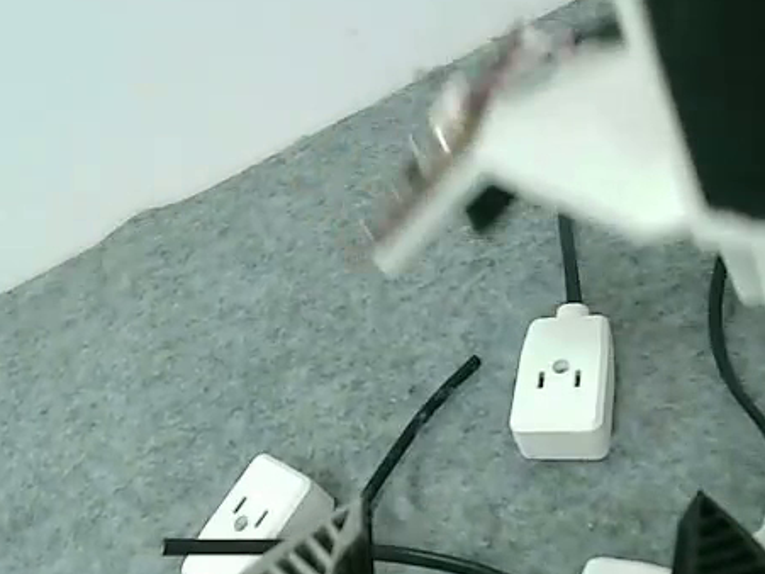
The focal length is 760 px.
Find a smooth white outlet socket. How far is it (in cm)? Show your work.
Position in the image: (563, 384)
Opposite edges: (516, 381), (613, 381)
Size in pixels = 613 − 516 = 97 px
Actual size ≈ 3.1 cm
Distance = focal length × actual size / size in pixels = 760 × 3.1 / 97 = 24.3 cm
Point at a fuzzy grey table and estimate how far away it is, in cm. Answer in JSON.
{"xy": [116, 365], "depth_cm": 37.3}
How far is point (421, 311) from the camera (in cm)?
32.3
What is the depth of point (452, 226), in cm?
35.1
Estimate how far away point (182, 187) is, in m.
0.453
